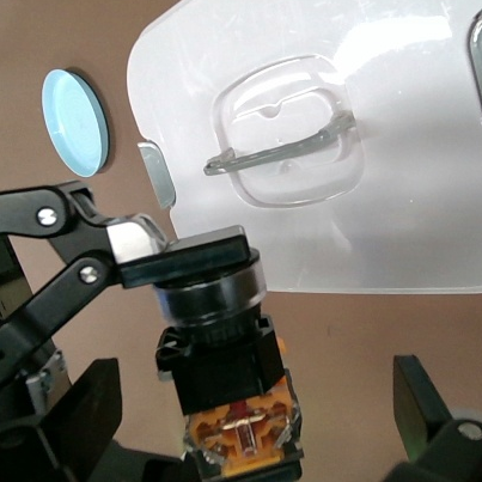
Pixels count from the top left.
Query: Sideways adjustment for the orange switch located at <233, 385> (centimetres)? Count right as positive.
Result: -0.9
Query: Up or down, in the image from the gripper's camera, to point the fingers at the orange switch located at <233, 385>?
Result: down
Query: how far ahead of the gripper tips is the orange switch located at <233, 385> along its axis
Answer in centimetres.
Result: 0.8
